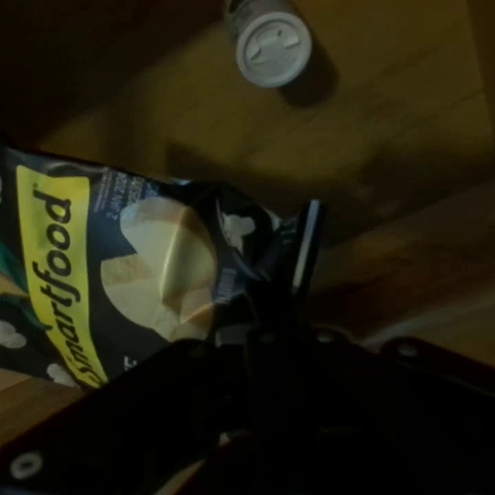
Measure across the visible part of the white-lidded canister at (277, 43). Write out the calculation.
Real size ≈ 4.0 cm
Edge pixels: (236, 43), (311, 43)
Size in the image = 311 − 236 = 75 px
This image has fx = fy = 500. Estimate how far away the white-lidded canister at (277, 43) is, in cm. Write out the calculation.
Depth = focal length × real size / size in the image = 500 × 4.0 / 75 = 26.7 cm
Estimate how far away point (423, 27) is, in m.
0.35
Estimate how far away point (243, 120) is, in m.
0.39
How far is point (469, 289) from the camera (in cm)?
19.3
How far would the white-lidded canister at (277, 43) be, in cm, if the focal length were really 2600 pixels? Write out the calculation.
Depth = focal length × real size / size in the image = 2600 × 4.0 / 75 = 138.7 cm
